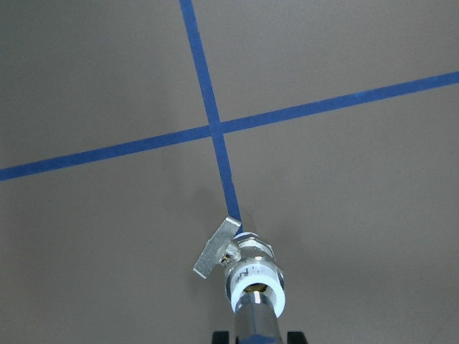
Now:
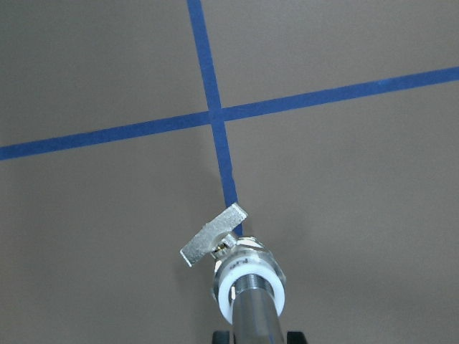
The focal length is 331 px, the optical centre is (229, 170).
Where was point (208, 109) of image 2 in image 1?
[208, 123]
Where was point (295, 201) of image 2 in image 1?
[287, 201]
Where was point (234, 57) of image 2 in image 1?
[229, 78]
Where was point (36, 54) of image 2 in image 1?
[56, 81]
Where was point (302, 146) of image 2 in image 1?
[292, 153]
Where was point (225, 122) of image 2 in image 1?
[224, 134]
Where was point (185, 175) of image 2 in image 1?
[190, 182]
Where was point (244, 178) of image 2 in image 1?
[243, 182]
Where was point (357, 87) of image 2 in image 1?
[337, 100]
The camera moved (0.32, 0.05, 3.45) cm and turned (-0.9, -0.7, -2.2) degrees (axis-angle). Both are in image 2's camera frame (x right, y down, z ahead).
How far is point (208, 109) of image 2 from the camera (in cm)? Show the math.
Match in image 1: (208, 123)
Lens distortion: small
Corrected for the turn = (208, 123) rotated by (0.9, 0.7, 2.2) degrees = (214, 117)
Disparity in y = 117 - 109 = 8 px, too small to triangulate
Depth ≈ 24.3 cm
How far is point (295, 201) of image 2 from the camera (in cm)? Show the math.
Match in image 1: (287, 201)
Lens distortion: small
Corrected for the turn = (287, 201) rotated by (0.9, 0.7, 2.2) degrees = (290, 198)
Disparity in x = 290 - 295 = -5 px, too small to triangulate
Depth ≈ 25.2 cm
